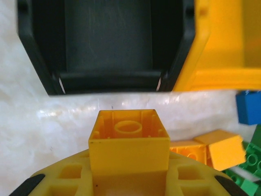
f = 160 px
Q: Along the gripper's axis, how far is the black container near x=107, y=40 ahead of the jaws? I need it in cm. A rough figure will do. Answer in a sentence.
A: The forward distance from the fingertips along the approach axis to the black container near x=107, y=40 is 12 cm.
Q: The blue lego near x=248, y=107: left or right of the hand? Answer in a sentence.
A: The lateral correction needed for the blue lego near x=248, y=107 is to the right.
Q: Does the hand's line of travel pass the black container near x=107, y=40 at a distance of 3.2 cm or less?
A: no
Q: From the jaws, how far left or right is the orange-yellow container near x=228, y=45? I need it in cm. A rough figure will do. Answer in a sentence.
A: The side offset from the fingertips to the orange-yellow container near x=228, y=45 works out to 13 cm to the right.
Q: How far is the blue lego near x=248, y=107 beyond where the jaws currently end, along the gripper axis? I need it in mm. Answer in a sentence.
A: In the gripper's forward direction, the gap from the tips to the blue lego near x=248, y=107 measures 101 mm.
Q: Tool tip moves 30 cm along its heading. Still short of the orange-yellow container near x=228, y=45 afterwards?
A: no
